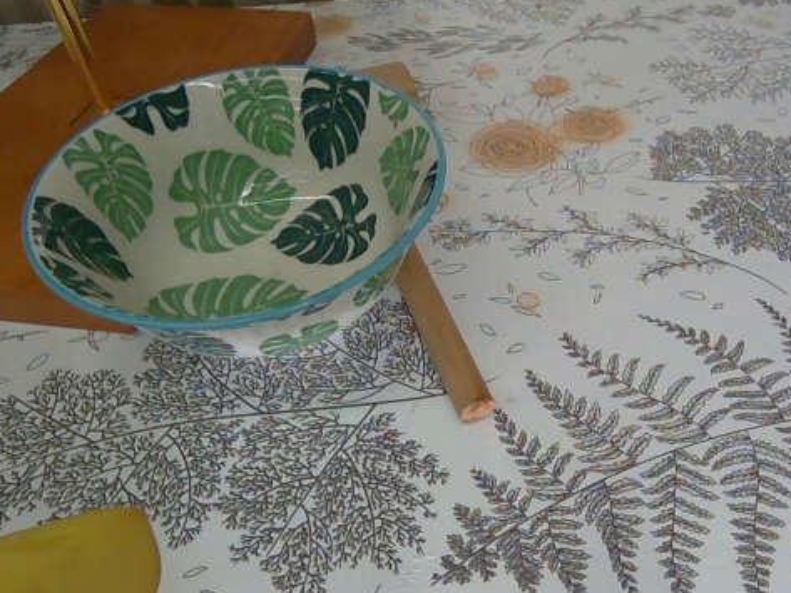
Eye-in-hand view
(1) Which side of the image would the glossy leaf-patterned bowl near (234, 206) move toward on its way to the round wooden stick near (440, 339), the left or the right?
Solution: right
(2) Judging by the image, which way, down or up, should the glossy leaf-patterned bowl near (234, 206) go to reach the round wooden stick near (440, 339)?
Solution: down
(3) Moving 310 mm along the pointing direction, do the gripper's fingertips overshoot the glossy leaf-patterned bowl near (234, 206)?
Solution: yep
